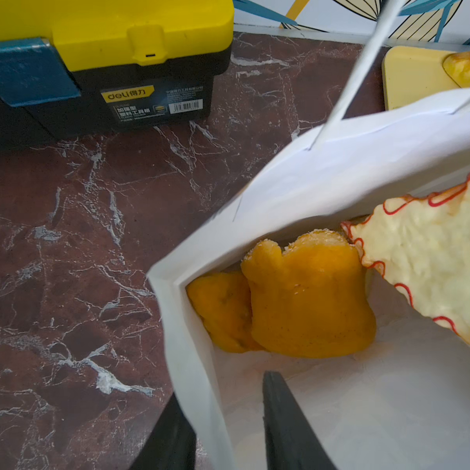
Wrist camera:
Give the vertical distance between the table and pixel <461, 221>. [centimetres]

Its height is 24.1 cm.

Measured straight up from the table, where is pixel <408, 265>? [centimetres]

It's 21.9 cm up.

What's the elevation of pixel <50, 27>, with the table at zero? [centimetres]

It's 16.0 cm up.

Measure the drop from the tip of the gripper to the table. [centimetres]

The drop is 24.3 cm.

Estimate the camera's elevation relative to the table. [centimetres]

The camera is at 34.4 cm.

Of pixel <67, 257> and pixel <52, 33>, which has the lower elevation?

Pixel <67, 257> is lower.

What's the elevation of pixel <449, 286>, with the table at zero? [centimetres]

It's 23.5 cm up.

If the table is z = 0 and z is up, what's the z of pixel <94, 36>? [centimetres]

Its height is 15.6 cm.

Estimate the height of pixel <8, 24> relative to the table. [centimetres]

Its height is 16.4 cm.

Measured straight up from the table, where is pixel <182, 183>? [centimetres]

It's 0.0 cm up.

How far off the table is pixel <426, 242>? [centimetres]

It's 22.7 cm up.

